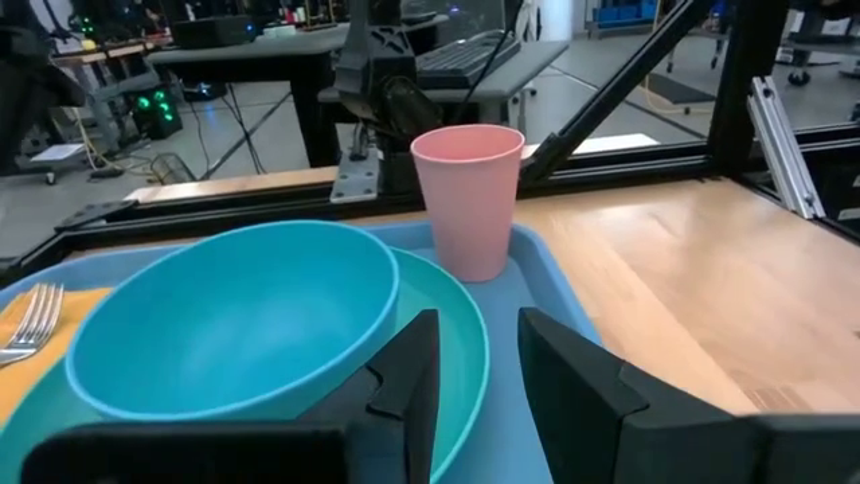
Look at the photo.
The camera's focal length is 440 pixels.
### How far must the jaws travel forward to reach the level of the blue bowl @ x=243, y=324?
135 millimeters

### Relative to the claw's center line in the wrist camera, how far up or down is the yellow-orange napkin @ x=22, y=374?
down 121 millimeters

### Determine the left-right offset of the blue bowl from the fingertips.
left 126 millimeters

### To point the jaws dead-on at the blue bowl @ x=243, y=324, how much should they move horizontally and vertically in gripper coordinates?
left 126 millimeters / down 79 millimeters

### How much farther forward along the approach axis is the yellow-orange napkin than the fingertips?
141 millimeters

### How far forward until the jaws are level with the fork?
179 millimeters

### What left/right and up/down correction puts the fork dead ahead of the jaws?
left 304 millimeters / down 110 millimeters

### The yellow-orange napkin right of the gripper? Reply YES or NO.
NO

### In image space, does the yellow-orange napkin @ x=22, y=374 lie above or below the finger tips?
below

